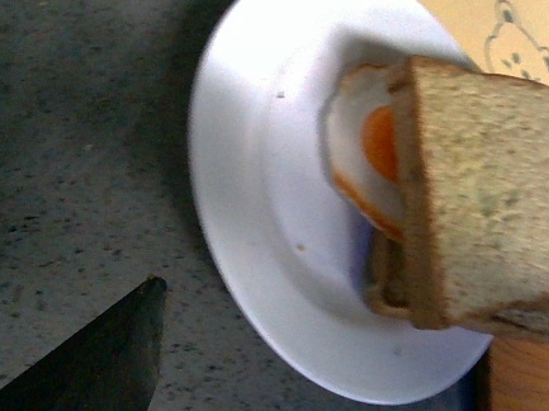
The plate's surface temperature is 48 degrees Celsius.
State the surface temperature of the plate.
The plate's surface temperature is 48 degrees Celsius.
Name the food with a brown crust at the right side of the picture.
a slice of bread
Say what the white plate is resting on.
The plate is resting mostly on a dark grey speckled surface.
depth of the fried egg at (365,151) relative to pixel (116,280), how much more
5.5 centimeters
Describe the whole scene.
A white plate holding bread slices and a fried egg sits on a dark grey speckled surface. A tan item with a line drawing is in the top right corner, and a wooden surface shows at the lower right. A black pointed object reaches in from the bottom left.
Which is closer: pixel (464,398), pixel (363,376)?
pixel (363,376)
